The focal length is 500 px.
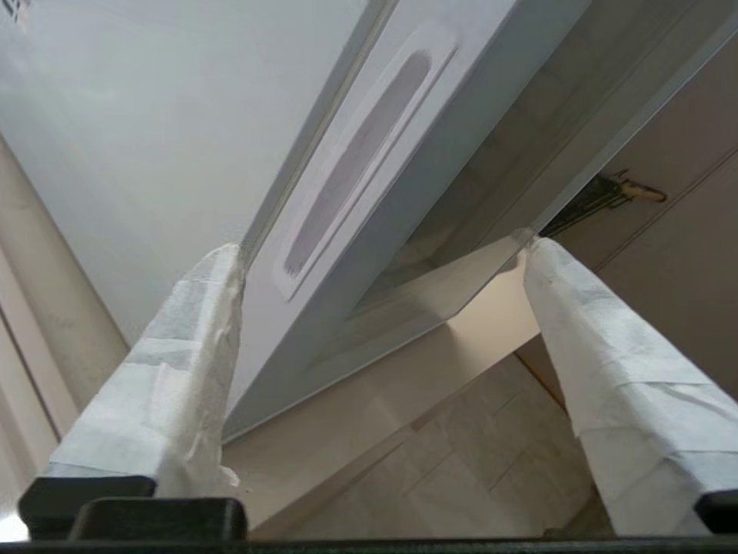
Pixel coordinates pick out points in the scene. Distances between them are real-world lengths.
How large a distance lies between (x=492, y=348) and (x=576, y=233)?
1.581 metres

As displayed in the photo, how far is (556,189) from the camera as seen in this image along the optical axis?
465 mm

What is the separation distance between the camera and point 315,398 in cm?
44.8

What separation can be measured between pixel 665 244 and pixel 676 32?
1.723 meters

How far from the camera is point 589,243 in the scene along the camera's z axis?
205.3cm

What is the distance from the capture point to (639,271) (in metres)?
1.962

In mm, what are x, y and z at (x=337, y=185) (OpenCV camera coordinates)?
(-14, -39, 217)

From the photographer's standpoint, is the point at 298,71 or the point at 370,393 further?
the point at 370,393

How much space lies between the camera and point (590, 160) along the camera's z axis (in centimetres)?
44.4

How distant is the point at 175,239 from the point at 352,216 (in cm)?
13.8

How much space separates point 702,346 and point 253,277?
6.878ft

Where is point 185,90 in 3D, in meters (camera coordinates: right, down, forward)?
(-0.098, -0.100, 0.264)

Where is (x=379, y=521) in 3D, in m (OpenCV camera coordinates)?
(0.030, 0.729, 1.488)

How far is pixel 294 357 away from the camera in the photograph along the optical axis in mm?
303

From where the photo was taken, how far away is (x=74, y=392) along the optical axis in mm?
336

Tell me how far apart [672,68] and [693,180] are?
1.648 meters

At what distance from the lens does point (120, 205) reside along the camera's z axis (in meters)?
0.333

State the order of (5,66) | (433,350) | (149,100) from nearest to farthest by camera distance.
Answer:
(149,100) → (5,66) → (433,350)

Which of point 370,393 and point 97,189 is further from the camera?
point 370,393

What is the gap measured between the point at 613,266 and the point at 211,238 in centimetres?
203.1

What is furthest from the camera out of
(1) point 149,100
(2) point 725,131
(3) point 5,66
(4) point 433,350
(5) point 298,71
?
(2) point 725,131

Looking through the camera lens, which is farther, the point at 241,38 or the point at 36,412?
the point at 36,412

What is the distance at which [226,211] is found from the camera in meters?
0.263
